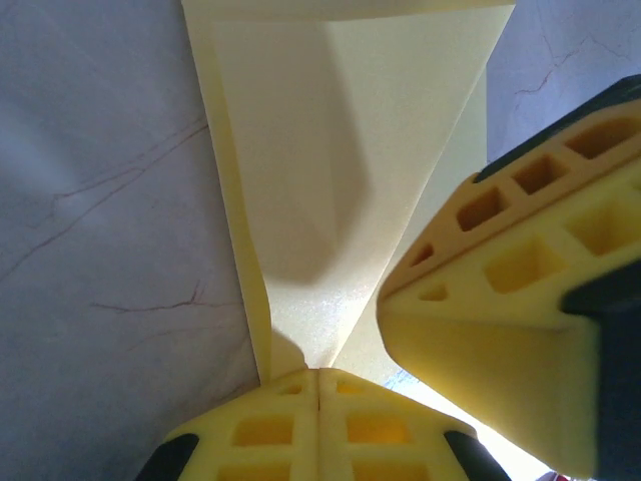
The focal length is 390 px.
Report the depth difference of the paper located at (342, 151) with respect to the spot at (124, 391). Report lengths in centimetres. Answer in a sentence. Depth-wise, the paper located at (342, 151) exceeds the spot at (124, 391) by 2.2 centimetres.
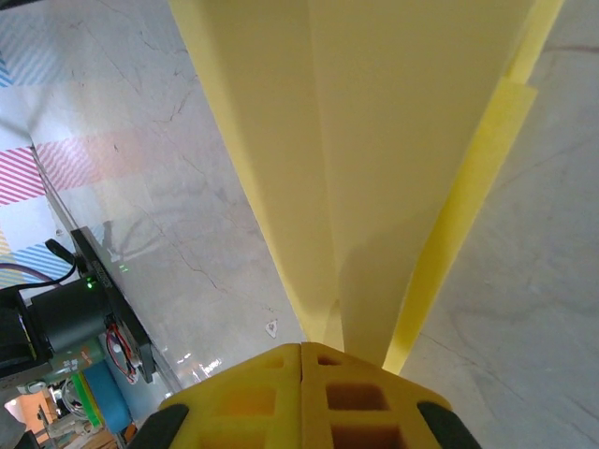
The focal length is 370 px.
Report the depth difference of the spot at (84, 40) with respect to the spot at (228, 63). Report lengths in centimetres. Answer in a sentence. Depth-wise, the spot at (84, 40) exceeds the spot at (228, 63) by 9.0 centimetres.
